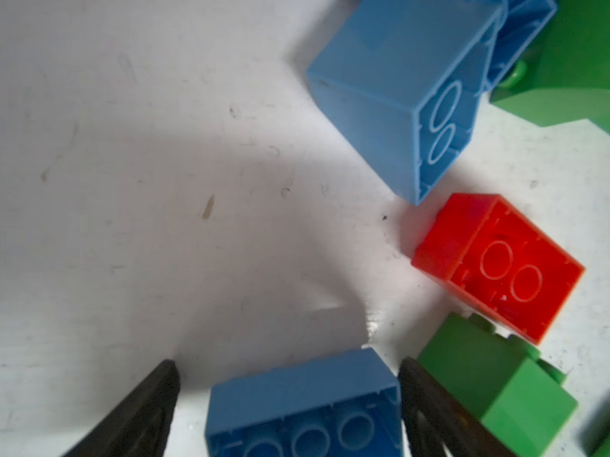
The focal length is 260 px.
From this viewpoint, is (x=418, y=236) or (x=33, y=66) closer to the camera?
(x=33, y=66)

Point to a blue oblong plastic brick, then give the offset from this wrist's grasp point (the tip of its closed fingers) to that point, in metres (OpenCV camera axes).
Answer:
(302, 404), offset (0.007, 0.006, -0.008)

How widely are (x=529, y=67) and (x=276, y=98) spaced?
0.293 feet

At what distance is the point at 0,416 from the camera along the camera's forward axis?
8.2 centimetres

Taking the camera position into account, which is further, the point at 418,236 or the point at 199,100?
the point at 418,236

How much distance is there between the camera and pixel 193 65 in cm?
8.1

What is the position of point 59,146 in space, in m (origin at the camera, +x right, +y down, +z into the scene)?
(-0.078, -0.024, 0.075)

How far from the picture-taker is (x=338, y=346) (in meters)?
0.109

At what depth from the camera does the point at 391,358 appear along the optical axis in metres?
0.117

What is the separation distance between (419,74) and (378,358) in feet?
0.297

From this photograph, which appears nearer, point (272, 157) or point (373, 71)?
point (373, 71)

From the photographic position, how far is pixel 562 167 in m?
0.123

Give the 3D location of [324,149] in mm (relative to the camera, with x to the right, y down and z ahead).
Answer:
(7, -28, 96)

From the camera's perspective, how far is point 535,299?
4.04 inches

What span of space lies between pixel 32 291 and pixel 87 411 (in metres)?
0.045

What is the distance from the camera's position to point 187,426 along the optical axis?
9.9cm

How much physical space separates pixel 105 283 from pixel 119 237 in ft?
0.052

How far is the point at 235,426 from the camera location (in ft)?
0.266
